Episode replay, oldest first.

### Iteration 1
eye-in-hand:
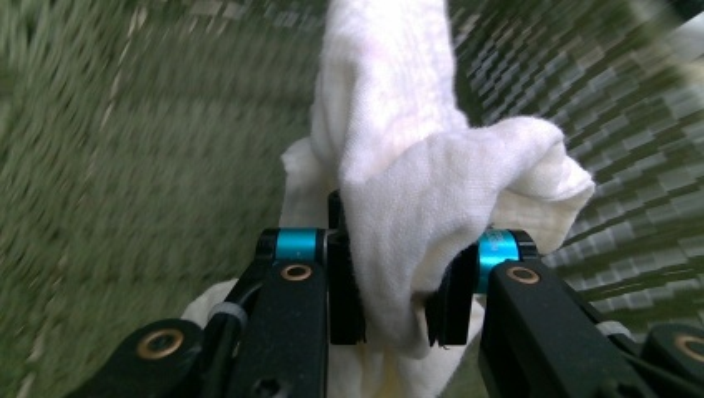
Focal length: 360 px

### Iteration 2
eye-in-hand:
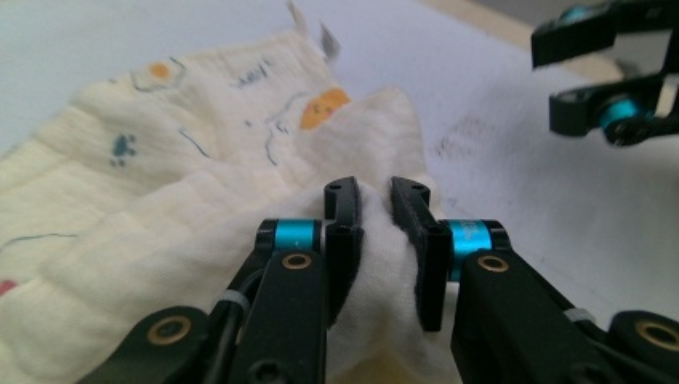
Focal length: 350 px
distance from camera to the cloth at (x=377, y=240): 9 centimeters.
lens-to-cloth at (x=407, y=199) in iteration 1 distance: 8 centimeters.
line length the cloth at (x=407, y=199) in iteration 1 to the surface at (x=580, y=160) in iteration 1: 15 centimeters.
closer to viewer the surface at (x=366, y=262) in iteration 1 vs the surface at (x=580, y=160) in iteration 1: The surface at (x=366, y=262) in iteration 1.
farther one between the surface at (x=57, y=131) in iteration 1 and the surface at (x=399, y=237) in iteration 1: The surface at (x=57, y=131) in iteration 1.
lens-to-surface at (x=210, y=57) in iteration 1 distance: 24 centimeters.
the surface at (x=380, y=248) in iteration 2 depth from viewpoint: 9 centimeters.
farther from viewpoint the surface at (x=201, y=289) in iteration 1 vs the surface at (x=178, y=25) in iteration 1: The surface at (x=178, y=25) in iteration 1.
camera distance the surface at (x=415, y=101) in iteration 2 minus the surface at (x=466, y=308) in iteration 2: 15 centimeters.
